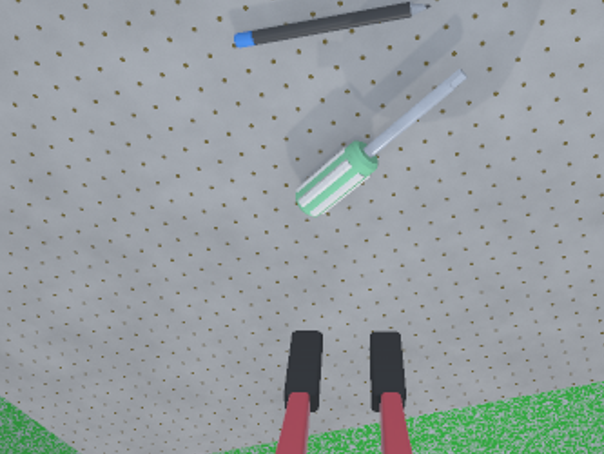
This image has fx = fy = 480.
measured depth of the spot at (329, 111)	312 millimeters
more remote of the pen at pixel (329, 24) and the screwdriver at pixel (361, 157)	the screwdriver
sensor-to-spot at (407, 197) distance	350 millimeters
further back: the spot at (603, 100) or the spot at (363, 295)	the spot at (363, 295)
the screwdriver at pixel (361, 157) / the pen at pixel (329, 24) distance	86 millimeters
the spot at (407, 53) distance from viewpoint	278 millimeters
